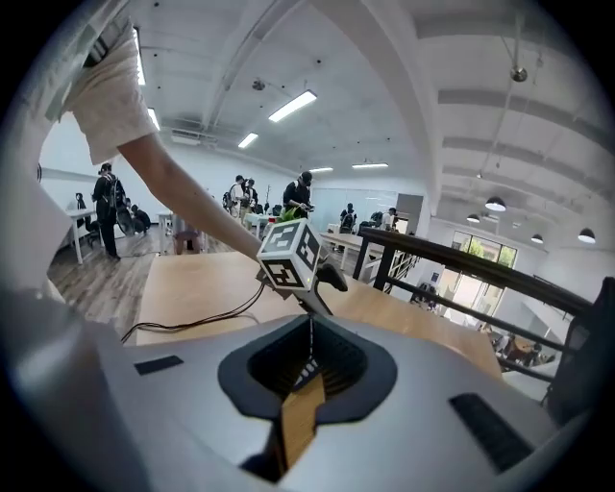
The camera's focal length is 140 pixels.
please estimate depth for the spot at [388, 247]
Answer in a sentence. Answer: The spot at [388, 247] sits 28.4 inches from the camera.
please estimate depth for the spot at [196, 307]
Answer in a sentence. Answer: The spot at [196, 307] sits 12.8 inches from the camera.
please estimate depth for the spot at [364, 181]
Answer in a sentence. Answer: The spot at [364, 181] sits 214.6 inches from the camera.
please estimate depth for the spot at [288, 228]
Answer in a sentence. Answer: The spot at [288, 228] sits 8.3 inches from the camera.
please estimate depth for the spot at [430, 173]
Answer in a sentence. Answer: The spot at [430, 173] sits 78.4 inches from the camera.
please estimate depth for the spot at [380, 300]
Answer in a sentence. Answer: The spot at [380, 300] sits 21.3 inches from the camera.
